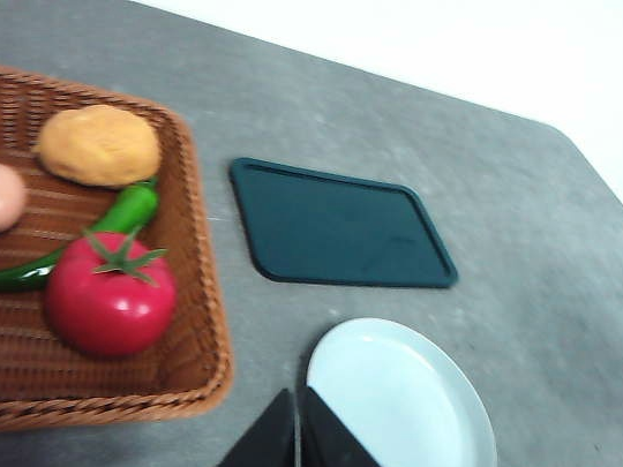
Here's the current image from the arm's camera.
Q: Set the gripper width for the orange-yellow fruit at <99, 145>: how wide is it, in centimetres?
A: 6.4 centimetres wide.
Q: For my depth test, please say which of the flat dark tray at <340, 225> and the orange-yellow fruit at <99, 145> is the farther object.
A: Looks like the flat dark tray.
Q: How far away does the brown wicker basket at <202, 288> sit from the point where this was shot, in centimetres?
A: Estimated at 37.6 centimetres.
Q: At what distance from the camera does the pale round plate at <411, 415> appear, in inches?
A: Around 18.5 inches.
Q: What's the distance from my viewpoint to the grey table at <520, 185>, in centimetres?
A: 88.7 centimetres or so.
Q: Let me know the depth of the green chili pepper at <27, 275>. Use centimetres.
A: About 35.4 centimetres.
